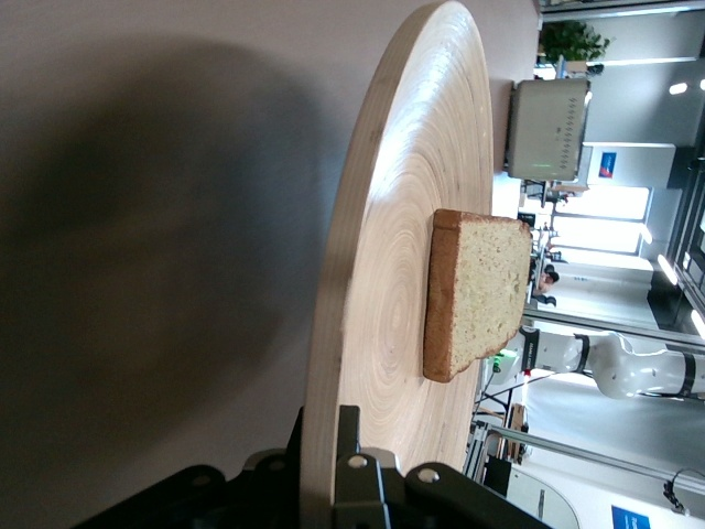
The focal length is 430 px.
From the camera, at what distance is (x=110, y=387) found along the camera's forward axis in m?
0.150

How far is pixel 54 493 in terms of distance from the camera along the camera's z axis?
0.136 meters

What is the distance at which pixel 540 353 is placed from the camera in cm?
116.3

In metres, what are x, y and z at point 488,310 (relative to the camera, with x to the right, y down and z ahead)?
(0.097, 0.030, 0.313)

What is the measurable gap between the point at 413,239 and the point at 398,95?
122mm

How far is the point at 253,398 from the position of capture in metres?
0.231

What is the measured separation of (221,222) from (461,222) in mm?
146

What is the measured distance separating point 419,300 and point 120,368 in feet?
0.561

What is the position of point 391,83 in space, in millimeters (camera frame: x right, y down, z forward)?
(11, -55, 126)

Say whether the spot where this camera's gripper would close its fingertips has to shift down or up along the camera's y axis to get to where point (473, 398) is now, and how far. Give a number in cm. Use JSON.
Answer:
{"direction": "down", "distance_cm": 4.6}

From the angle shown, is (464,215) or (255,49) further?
(464,215)

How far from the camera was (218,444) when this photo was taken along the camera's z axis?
208 mm

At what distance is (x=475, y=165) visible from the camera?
0.974ft

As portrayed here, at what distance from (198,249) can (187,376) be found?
2.17 inches

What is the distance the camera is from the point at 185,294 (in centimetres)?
17.6

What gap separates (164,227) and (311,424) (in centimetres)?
10.3

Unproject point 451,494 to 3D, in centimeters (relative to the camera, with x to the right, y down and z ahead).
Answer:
(2.3, 5.4, 10.2)

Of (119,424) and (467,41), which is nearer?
(119,424)

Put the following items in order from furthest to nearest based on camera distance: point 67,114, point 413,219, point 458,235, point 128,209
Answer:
point 458,235 > point 413,219 > point 128,209 > point 67,114

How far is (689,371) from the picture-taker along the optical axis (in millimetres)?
1100

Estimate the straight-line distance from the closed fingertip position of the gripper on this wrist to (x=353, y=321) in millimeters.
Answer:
43

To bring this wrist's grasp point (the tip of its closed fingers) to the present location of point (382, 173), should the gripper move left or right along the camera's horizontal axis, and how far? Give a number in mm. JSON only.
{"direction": "right", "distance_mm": 22}

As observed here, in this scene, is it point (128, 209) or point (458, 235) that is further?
point (458, 235)

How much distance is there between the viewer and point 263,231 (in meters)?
0.220

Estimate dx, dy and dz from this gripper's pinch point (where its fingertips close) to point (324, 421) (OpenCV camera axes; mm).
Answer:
(3, -26, -64)

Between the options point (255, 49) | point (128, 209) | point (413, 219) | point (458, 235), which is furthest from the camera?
point (458, 235)

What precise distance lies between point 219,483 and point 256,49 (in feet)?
0.588
